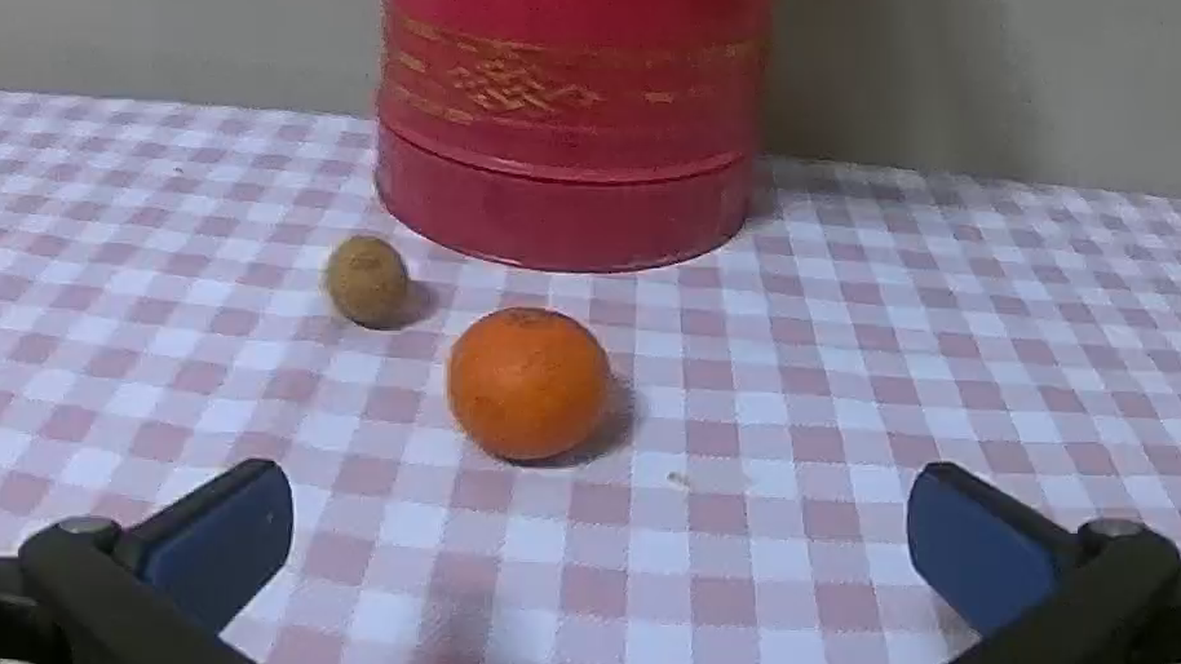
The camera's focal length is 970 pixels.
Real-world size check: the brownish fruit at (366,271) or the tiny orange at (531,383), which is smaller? the brownish fruit
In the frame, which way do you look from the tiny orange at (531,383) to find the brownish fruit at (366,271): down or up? up
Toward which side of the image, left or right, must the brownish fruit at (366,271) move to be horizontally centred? right
